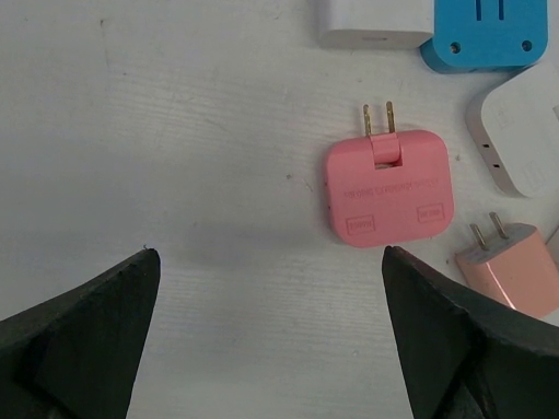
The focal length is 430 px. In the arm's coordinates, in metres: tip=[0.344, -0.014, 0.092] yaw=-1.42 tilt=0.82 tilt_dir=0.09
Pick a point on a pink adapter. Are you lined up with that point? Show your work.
Pink adapter: pixel (387, 179)
Spot straight below the gripper: (267, 225)
Gap right in the picture: about 0.060 m
Gap up in the picture: about 0.025 m
Picture right, in the arm's axes = (cos(yaw), sin(yaw)) = (cos(-1.42), sin(-1.42)) = (0.150, -0.989)
Picture up, in the arm's axes = (-sin(yaw), cos(yaw)) = (0.989, 0.150)
Move = gap right * picture right + gap up * picture up = 0.060 * (0.150, -0.989) + 0.025 * (0.989, 0.150) = (0.034, -0.056) m
Target = tip + move = (0.344, -0.014) + (0.034, -0.056) = (0.378, -0.070) m
Distance to move = sqrt(0.034^2 + (-0.056)^2) = 0.066 m
Lined up (within 0.02 m)? 0.066 >= 0.02, so no
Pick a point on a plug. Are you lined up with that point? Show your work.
Plug: pixel (509, 267)
Spot straight below the gripper: (267, 225)
Gap right in the picture: about 0.122 m
Gap up in the picture: about -0.018 m
Picture right, in the arm's axes = (cos(yaw), sin(yaw)) = (cos(-1.42), sin(-1.42)) = (0.150, -0.989)
Picture up, in the arm's axes = (-sin(yaw), cos(yaw)) = (0.989, 0.150)
Move = gap right * picture right + gap up * picture up = 0.122 * (0.150, -0.989) + (-0.018) * (0.989, 0.150) = (0.000, -0.123) m
Target = tip + move = (0.344, -0.014) + (0.000, -0.123) = (0.344, -0.137) m
Distance to move = sqrt(0.000^2 + (-0.123)^2) = 0.123 m
Lined up (within 0.02 m)? 0.123 >= 0.02, so no
